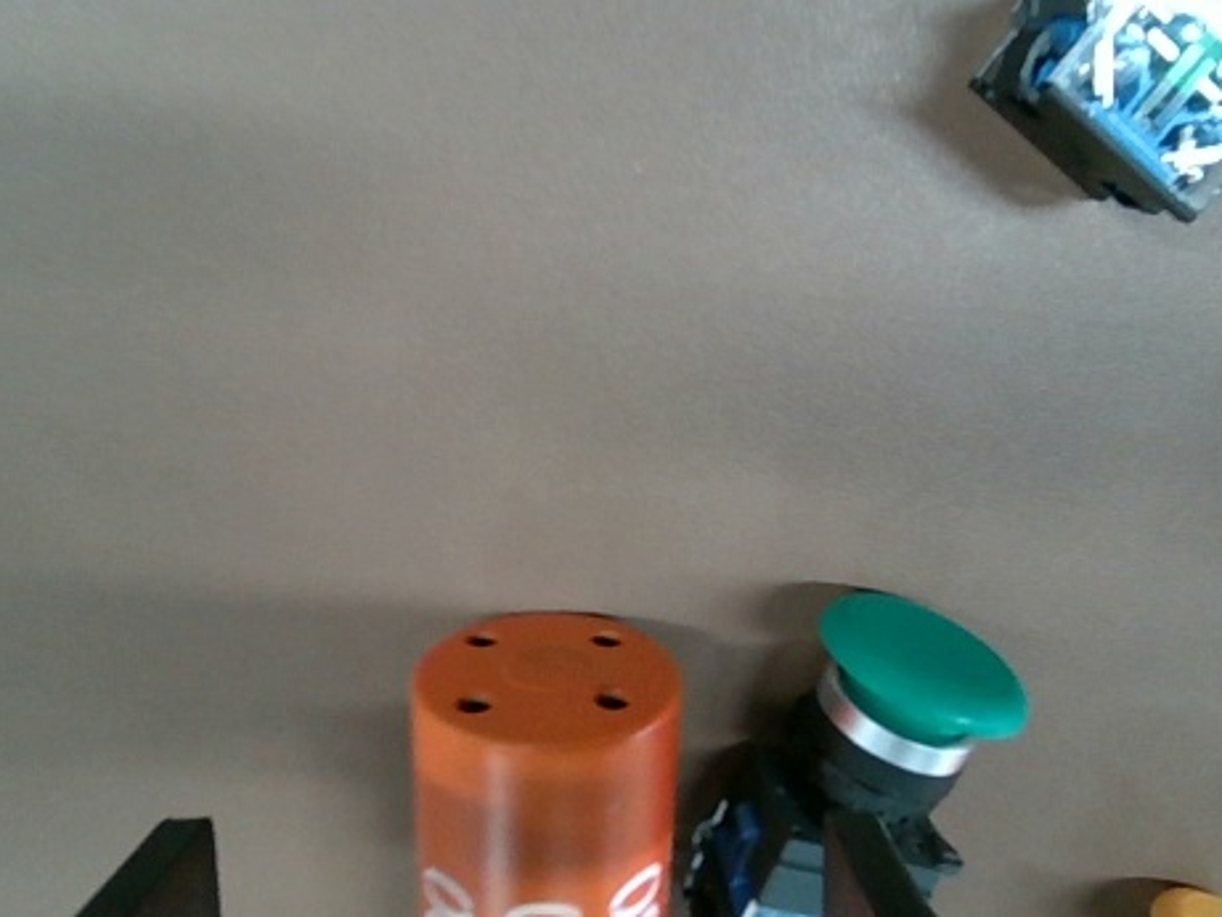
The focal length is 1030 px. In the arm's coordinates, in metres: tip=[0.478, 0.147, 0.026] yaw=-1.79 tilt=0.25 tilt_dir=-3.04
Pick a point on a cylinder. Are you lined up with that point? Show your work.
Cylinder: at (544, 852)
Spot straight below the gripper: (527, 837)
Error right in the picture ≈ 0.003 m
Error up in the picture ≈ -0.001 m
Picture right, in the arm's axes = (cos(yaw), sin(yaw)) = (cos(-1.79), sin(-1.79)) = (-0.217, -0.976)
Picture up, in the arm's axes = (-sin(yaw), cos(yaw)) = (0.976, -0.217)
Move = error right × picture right + error up × picture up = 0.003 × (-0.217, -0.976) + (-0.001) × (0.976, -0.217) = (-0.002, -0.003) m
New position = tip + move = (0.478, 0.147) + (-0.002, -0.003) = (0.476, 0.144) m
Length of the move = √((-0.002)² + (-0.003)²) = 0.004 m
Lined up (within 0.02 m)? 0.004 < 0.02, so yes
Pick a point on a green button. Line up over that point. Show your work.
Green button: at (915, 703)
Spot straight below the gripper: (527, 837)
Error right in the picture ≈ 0.066 m
Error up in the picture ≈ 0.015 m
Picture right, in the arm's axes = (cos(yaw), sin(yaw)) = (cos(-1.79), sin(-1.79)) = (-0.217, -0.976)
Picture up, in the arm's axes = (-sin(yaw), cos(yaw)) = (0.976, -0.217)
Move = error right × picture right + error up × picture up = 0.066 × (-0.217, -0.976) + 0.015 × (0.976, -0.217) = (0.000, -0.068) m
New position = tip + move = (0.478, 0.147) + (0.000, -0.068) = (0.478, 0.079) m
Length of the move = √(0.000² + (-0.068)²) = 0.068 m
Lined up to begin with (within 0.02 m)? 0.068 ≥ 0.02, so no
